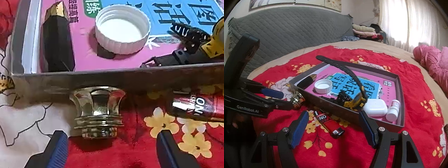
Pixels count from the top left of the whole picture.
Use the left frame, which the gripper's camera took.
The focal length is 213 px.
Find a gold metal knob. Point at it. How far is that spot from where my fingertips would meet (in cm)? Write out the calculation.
Where the fingertips would meet: pixel (113, 135), depth ≈ 13.1 cm
Gold metal knob: pixel (98, 114), depth ≈ 14.2 cm
Ahead = object depth - fingertip depth = 14.2 - 13.1 = 1.1 cm
Right of the fingertips ≈ -1.0 cm
Down from the fingertips ≈ -1.2 cm
Distance = sqrt(ahead^2 + right^2 + down^2) = sqrt(1.1^2 + (-1.0)^2 + (-1.2)^2) = 1.9 cm
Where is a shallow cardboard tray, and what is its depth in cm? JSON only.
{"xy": [26, 32], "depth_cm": 17.7}
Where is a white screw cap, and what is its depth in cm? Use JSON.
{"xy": [123, 31], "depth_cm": 19.1}
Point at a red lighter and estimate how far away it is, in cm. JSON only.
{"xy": [207, 110], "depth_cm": 17.0}
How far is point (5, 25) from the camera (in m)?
0.193
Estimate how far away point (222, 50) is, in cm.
19.2
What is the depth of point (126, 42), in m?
0.174
